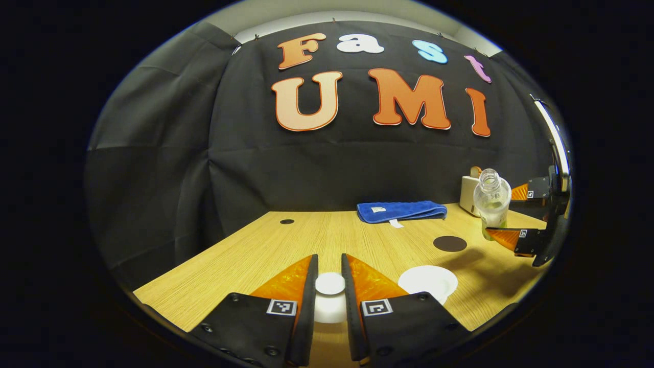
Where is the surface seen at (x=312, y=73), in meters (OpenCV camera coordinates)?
(-0.067, -0.588, 0.568)

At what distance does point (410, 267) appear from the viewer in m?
0.268

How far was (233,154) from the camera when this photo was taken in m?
0.622

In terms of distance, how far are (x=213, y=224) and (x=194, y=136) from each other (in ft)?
1.418

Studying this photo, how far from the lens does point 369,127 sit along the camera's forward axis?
0.604 meters

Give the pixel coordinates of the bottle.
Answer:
(491, 200)

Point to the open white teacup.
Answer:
[428, 281]

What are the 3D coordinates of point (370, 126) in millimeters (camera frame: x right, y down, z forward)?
(173, -281, 603)

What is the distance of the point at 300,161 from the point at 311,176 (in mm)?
85

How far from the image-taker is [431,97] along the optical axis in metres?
0.506

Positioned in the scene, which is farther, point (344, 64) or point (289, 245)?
point (344, 64)

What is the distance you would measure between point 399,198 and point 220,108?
0.935 meters

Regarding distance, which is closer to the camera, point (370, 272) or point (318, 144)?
point (370, 272)

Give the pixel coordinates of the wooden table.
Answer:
(266,250)

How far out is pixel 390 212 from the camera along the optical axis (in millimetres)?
586

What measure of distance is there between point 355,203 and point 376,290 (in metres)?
0.628

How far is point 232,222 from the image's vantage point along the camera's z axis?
2.185ft

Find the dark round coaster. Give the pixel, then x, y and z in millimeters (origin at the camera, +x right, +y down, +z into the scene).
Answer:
[449, 244], at (320, 167, 314)

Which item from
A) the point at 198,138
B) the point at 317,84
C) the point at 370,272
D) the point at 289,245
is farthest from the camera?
the point at 317,84

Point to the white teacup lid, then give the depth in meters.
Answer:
[329, 284], 0.094 meters

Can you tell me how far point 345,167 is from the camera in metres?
0.663

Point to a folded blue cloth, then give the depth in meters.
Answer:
(401, 210), 0.581 meters

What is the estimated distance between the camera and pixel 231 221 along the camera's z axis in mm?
663
